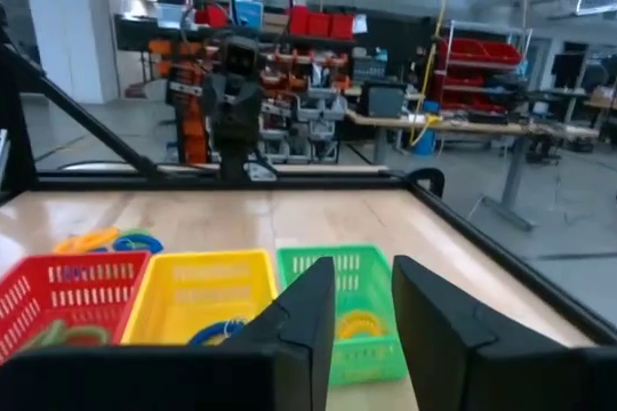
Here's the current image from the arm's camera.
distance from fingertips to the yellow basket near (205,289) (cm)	30
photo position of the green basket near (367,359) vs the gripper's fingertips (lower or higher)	lower
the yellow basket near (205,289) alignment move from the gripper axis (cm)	left: 13, then down: 15
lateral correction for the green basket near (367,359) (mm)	right: 20
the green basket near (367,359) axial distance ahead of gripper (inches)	5
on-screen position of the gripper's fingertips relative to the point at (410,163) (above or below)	below
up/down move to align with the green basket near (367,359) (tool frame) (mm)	down: 148
